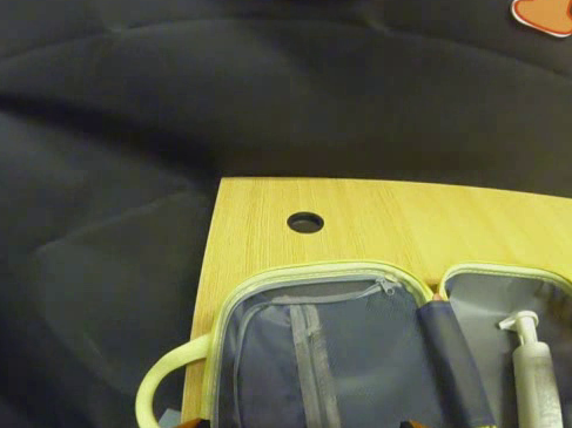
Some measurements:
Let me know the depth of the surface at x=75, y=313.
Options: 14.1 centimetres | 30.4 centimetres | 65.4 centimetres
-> 65.4 centimetres
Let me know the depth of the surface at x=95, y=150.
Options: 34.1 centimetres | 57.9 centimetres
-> 57.9 centimetres
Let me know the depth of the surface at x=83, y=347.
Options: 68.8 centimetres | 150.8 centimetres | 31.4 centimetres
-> 68.8 centimetres
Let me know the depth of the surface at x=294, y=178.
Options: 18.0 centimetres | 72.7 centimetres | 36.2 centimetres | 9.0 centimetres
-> 72.7 centimetres
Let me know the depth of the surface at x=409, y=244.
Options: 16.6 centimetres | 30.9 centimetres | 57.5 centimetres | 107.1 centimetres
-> 57.5 centimetres
